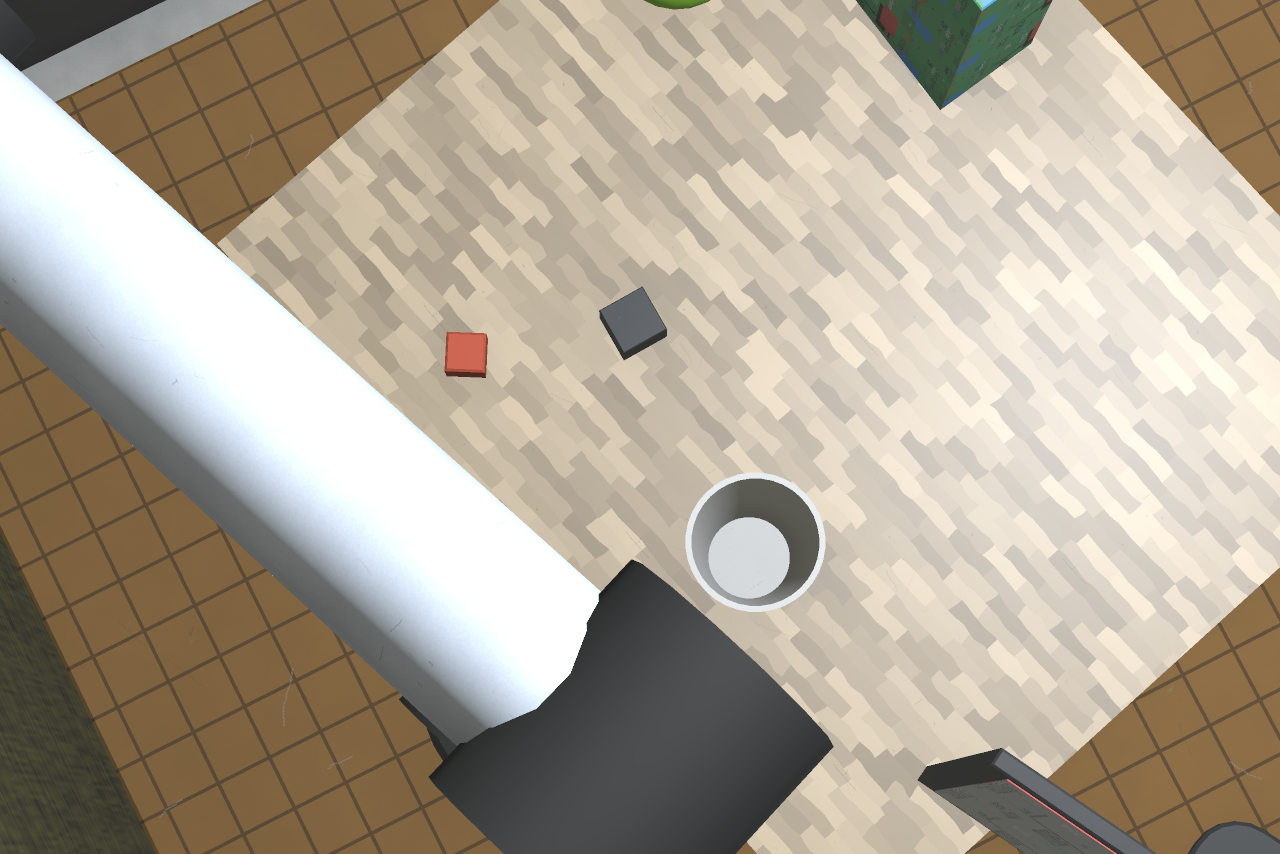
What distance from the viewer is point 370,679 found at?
164.5 centimetres

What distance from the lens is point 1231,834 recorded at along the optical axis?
1.626 metres

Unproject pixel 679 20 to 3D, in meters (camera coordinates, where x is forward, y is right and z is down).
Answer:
(1.690, 0.021, -0.219)

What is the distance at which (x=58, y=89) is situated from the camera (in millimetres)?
2488

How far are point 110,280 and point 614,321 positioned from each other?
0.672m

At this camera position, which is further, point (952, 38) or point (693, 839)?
point (952, 38)

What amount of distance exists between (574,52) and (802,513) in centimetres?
29.2

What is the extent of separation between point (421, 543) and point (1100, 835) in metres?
0.360

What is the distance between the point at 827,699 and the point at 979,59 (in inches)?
13.48

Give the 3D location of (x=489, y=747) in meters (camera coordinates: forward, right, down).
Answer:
(0.944, -0.045, 0.097)

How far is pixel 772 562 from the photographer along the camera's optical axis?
1648 millimetres

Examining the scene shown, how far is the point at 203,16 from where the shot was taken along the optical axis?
2496 mm

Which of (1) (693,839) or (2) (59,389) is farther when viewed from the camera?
(2) (59,389)

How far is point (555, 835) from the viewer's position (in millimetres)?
923

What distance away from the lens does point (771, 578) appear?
1647 mm

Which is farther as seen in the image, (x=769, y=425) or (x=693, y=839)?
(x=769, y=425)

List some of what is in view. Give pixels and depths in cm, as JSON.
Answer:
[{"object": "cube", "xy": [633, 323], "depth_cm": 164.2}]

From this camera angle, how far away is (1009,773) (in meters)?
1.197
